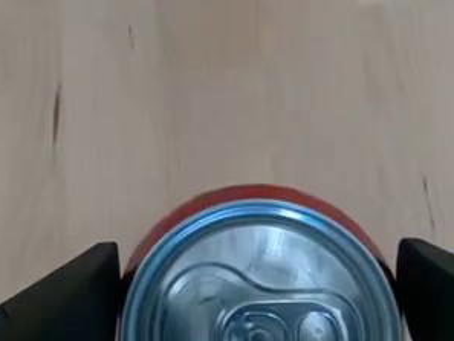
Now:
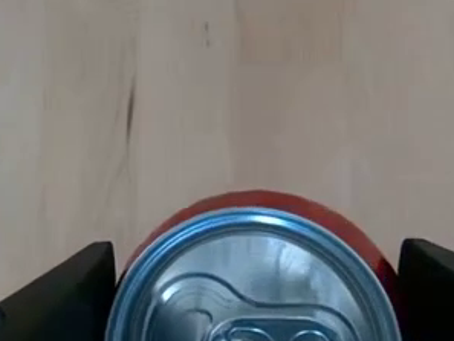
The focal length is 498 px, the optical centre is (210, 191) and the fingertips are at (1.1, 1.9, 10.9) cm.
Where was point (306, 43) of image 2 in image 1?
[225, 47]
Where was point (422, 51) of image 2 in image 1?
[331, 54]
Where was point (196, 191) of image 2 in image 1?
[130, 190]
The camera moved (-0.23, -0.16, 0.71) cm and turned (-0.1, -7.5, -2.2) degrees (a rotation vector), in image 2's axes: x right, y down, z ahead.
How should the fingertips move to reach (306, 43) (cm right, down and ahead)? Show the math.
Same point in image 1: (225, 47)
Lens distortion: small
With the camera's turn undone = (225, 47) rotated by (0.1, 7.5, 2.2) degrees = (297, 46)
Disparity in x = 297 − 306 = -9 px, too small to triangulate
Depth by eye ≈ 20.1 cm
Right of the camera = (x − centre x) × depth ÷ focal length = (306 − 210) × 20.1 ÷ 498 = 3.9 cm
Down from the camera = (y − centre y) × depth ÷ focal length = (43 − 191) × 20.1 ÷ 498 = -6.0 cm
From the fingertips = (right, down, depth) − fingertips = (3.9, -6.0, 20.1) − (1.1, 1.9, 10.9) = (2.8, -7.9, 9.2) cm
If I closed now, would that point be between the fingertips? no
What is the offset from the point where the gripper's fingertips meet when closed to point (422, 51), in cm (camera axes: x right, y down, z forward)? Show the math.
Same point in image 1: (331, 54)
Lens distortion: small, but the shift is too small to rely on once the turn is undone
Depth by eye ≈ 19.2 cm
Right of the camera = (x − centre x) × depth ÷ focal length = (422 − 210) × 19.2 ÷ 498 = 8.2 cm
Down from the camera = (y − centre y) × depth ÷ focal length = (51 − 191) × 19.2 ÷ 498 = -5.4 cm
From the fingertips = (right, down, depth) − fingertips = (8.2, -5.4, 19.2) − (1.1, 1.9, 10.9) = (7.1, -7.3, 8.3) cm
If I closed now, would that point be between the fingertips? no
